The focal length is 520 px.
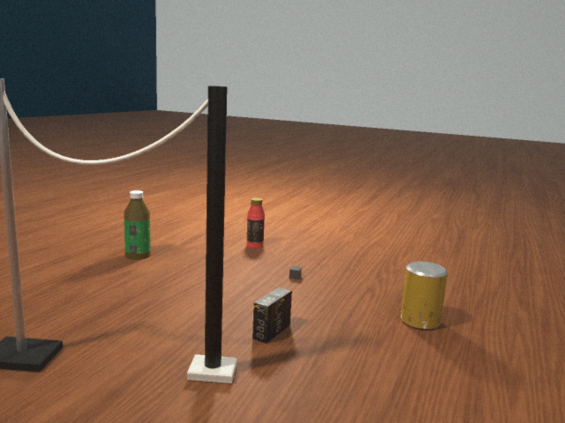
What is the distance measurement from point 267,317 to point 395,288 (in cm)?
38.8

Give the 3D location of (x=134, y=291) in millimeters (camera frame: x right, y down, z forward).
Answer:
(-302, 163, 1053)

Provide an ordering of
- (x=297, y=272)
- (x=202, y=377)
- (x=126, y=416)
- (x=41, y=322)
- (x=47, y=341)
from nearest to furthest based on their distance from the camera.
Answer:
(x=126, y=416) < (x=202, y=377) < (x=47, y=341) < (x=41, y=322) < (x=297, y=272)

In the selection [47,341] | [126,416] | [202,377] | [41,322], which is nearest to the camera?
[126,416]

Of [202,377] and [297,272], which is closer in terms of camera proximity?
[202,377]

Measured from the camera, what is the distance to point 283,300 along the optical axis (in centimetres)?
90.0

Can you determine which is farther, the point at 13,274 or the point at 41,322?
the point at 41,322

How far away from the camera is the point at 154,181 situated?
6.997 feet

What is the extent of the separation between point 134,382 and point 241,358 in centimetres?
16.8

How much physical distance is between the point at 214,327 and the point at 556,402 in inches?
19.95

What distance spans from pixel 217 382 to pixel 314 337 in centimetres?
21.5

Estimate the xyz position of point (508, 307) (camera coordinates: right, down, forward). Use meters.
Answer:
(0.467, 0.198, 1.068)

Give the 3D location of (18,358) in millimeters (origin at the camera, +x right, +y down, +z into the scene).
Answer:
(-390, 218, 764)

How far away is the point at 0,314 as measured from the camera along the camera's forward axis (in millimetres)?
928

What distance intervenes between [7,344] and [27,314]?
5.43 inches

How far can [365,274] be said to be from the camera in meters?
1.210

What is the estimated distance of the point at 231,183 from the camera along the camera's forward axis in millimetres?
2157

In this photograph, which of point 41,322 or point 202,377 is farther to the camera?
point 41,322

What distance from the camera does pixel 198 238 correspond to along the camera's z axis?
1.414m

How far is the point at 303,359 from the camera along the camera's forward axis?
2.712 feet

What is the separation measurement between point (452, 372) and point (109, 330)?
1.880 feet

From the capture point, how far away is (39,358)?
30.18 inches

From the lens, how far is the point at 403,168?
2.766 meters
